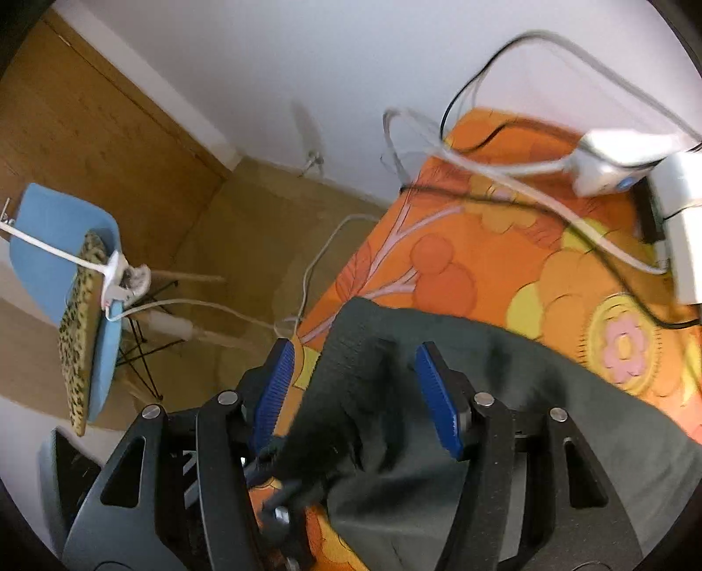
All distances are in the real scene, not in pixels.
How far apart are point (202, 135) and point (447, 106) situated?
1.234 meters

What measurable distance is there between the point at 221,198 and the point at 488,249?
53.26 inches

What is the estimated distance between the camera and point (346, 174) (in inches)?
29.35

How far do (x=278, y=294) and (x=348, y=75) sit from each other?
27.71 inches

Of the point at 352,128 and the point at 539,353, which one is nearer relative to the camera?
the point at 539,353

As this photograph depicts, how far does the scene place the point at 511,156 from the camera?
0.202 meters

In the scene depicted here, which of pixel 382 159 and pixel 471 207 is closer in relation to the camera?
pixel 471 207

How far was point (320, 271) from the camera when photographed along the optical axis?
85.7cm

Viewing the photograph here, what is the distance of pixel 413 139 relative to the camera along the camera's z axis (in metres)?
0.413

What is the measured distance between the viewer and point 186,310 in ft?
3.266

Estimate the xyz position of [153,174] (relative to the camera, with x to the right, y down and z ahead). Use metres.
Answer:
(-0.959, -0.503, 0.968)

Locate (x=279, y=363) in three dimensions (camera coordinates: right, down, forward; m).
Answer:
(-0.026, 0.031, 0.091)

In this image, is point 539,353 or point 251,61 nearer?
point 539,353

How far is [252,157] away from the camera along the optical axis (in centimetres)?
117.8

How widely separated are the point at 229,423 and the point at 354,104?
1.648ft

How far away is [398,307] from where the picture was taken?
198mm

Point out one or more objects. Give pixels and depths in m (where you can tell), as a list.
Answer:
- blue chair (57, 229)
- cloth (505, 246): 0.176 m
- pants (527, 395)
- white power adapter (685, 229)
- wooden floor (246, 229): 1.053 m

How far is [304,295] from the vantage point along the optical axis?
2.788 feet
